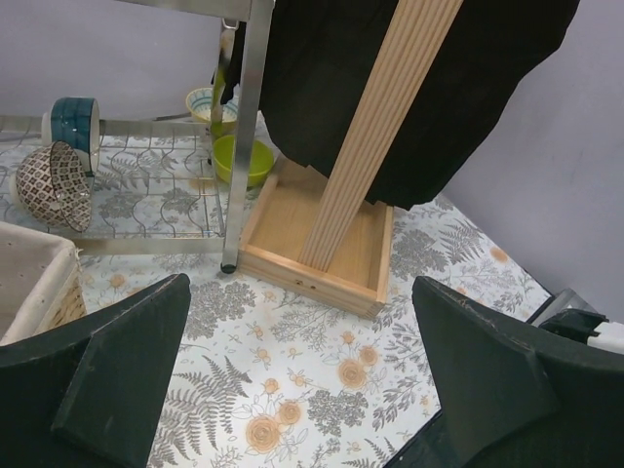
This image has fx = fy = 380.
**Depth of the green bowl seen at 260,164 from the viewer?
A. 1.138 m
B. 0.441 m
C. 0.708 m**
C

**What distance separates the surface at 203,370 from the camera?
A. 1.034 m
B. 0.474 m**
B

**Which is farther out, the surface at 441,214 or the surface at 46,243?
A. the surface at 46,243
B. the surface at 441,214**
B

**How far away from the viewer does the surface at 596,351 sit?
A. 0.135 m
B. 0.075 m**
B

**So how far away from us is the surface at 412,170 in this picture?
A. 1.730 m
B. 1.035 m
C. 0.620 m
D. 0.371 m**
C

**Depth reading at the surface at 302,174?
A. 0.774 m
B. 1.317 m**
A

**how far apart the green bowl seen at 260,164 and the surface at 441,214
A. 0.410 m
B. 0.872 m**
A

